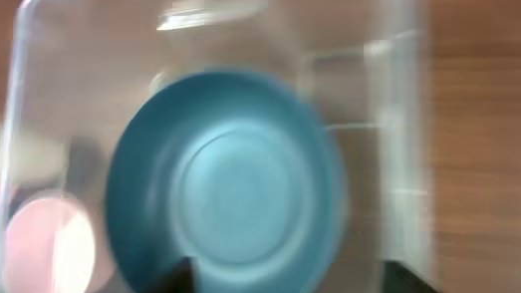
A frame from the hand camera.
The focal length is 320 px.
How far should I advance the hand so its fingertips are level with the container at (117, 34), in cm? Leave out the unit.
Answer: 33.6
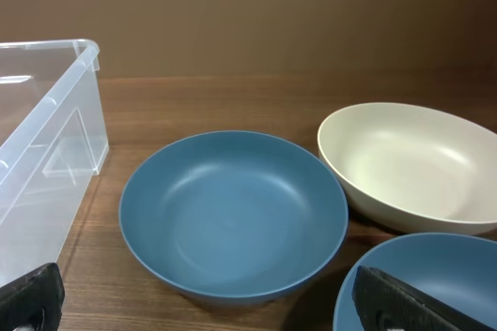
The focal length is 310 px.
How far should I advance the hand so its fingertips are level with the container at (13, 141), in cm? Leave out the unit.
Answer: 11.7
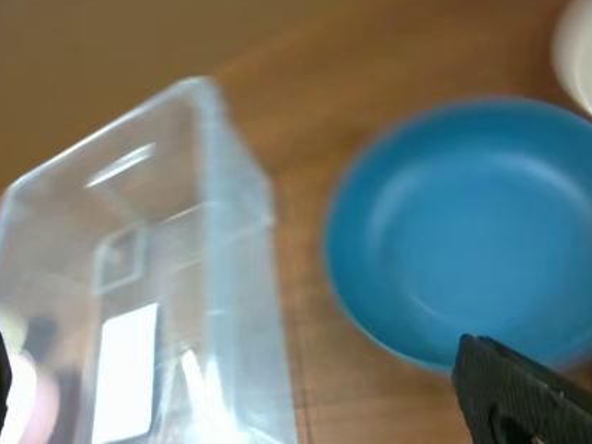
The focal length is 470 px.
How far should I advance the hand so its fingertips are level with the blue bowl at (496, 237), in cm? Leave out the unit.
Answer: 22.0
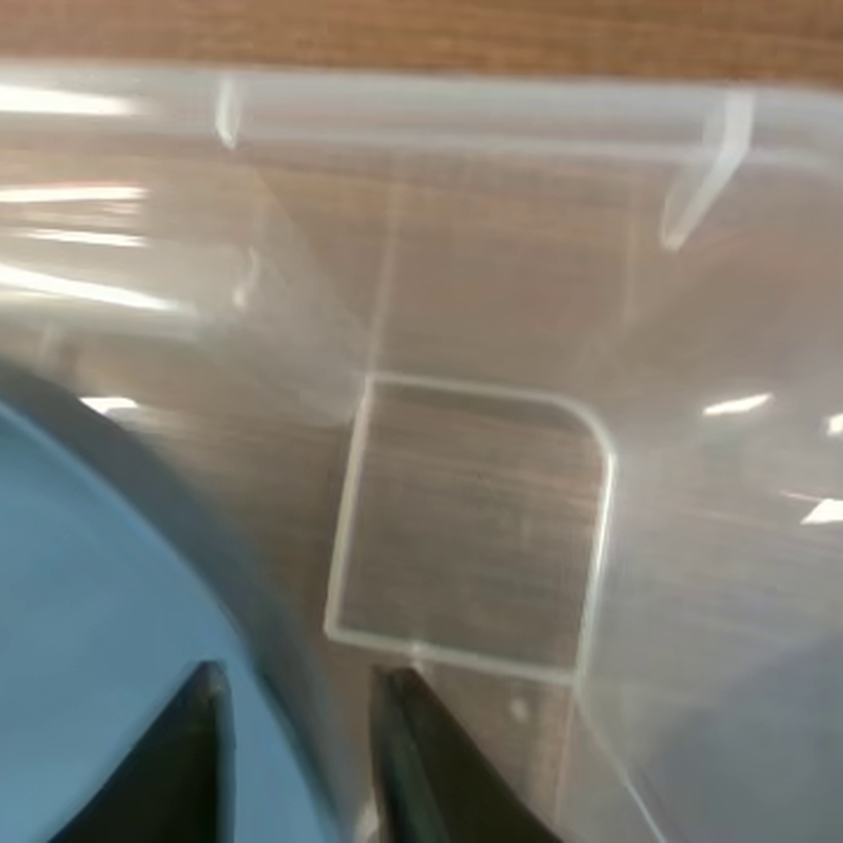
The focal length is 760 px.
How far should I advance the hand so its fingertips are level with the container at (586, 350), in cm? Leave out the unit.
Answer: 13.0
